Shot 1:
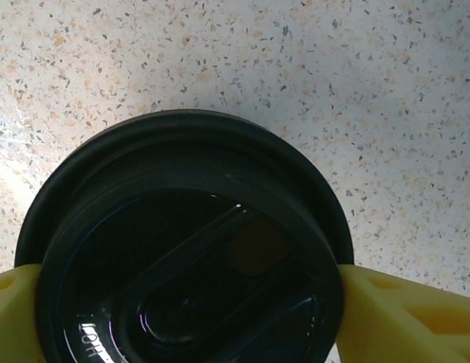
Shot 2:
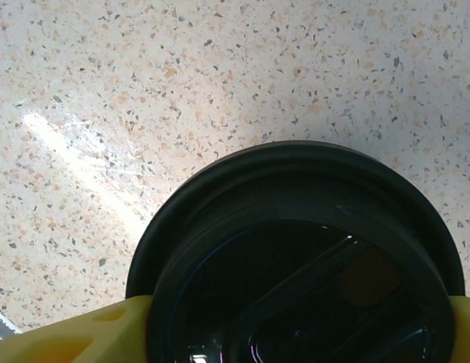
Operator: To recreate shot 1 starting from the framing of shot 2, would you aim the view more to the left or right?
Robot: Right
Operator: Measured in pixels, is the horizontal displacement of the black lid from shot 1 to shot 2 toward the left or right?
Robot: Right
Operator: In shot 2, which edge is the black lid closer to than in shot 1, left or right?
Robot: Right
